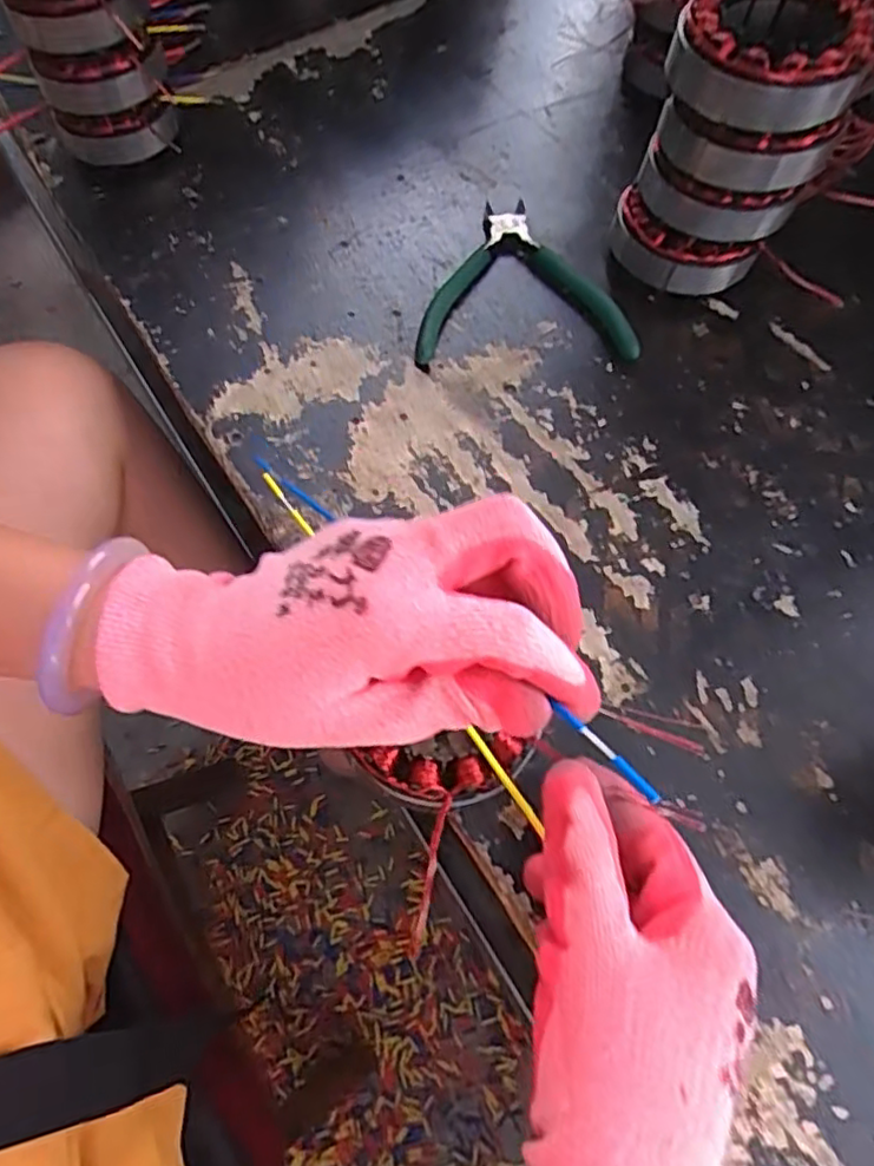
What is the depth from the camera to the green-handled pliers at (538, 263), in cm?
45.9
